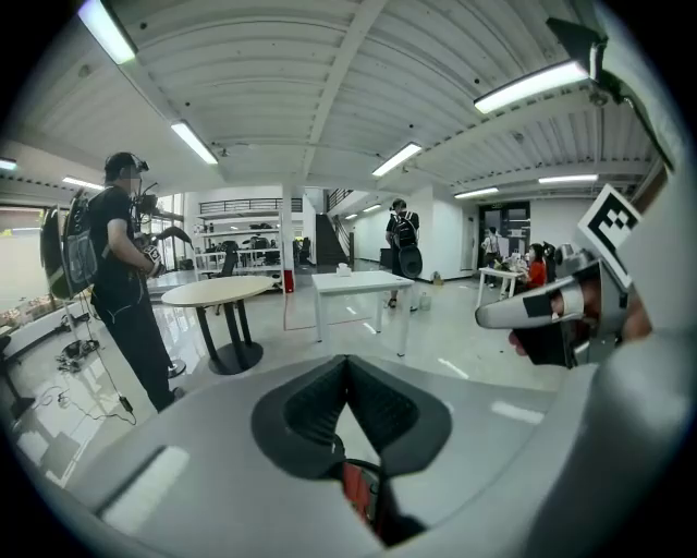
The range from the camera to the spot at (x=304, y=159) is 270.7 cm.
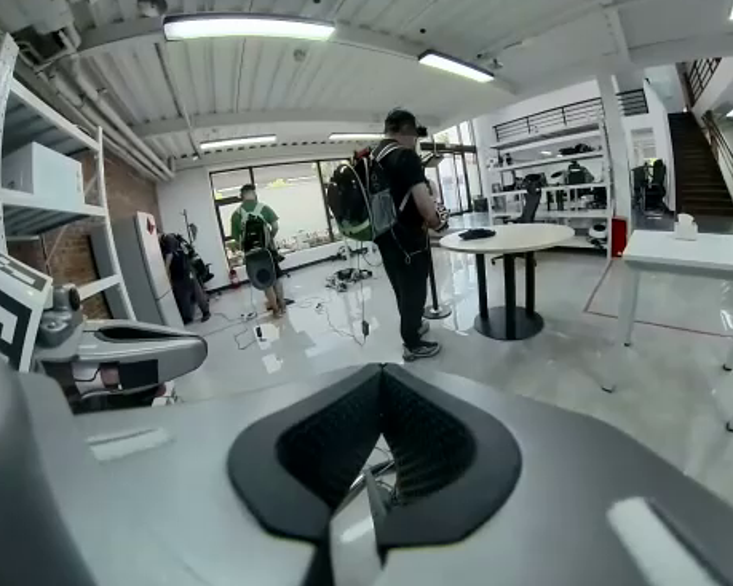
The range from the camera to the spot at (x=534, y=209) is 240.5 cm.
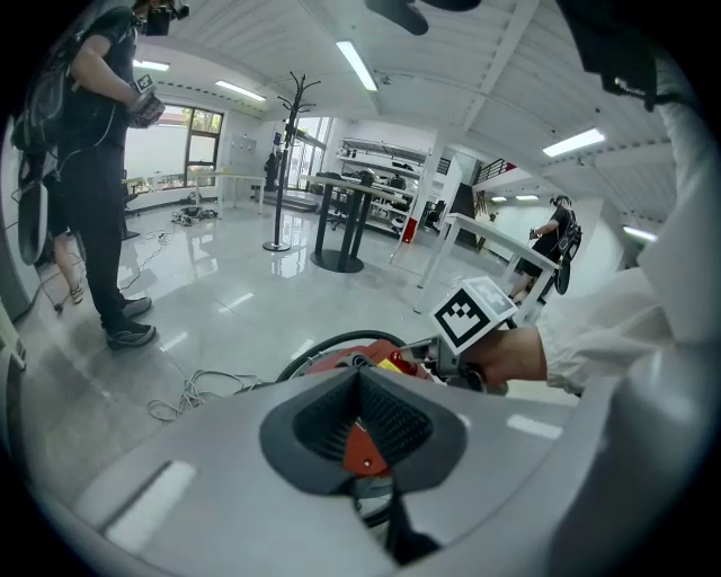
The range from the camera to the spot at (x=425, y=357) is 24.9 cm.
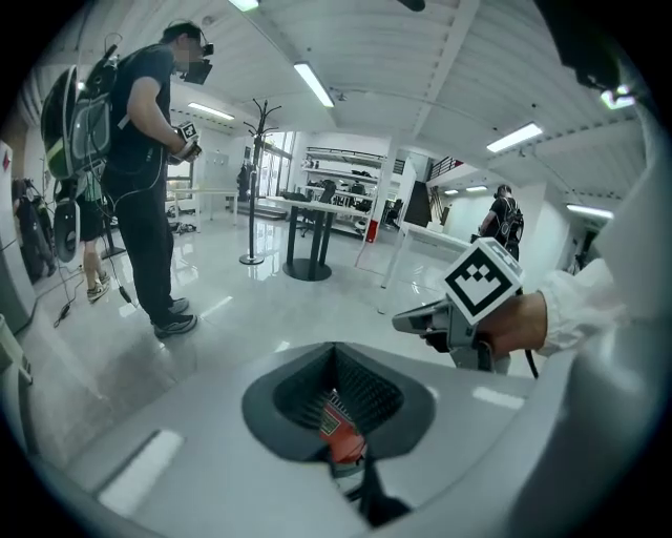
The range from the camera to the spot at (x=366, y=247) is 300.0 cm.
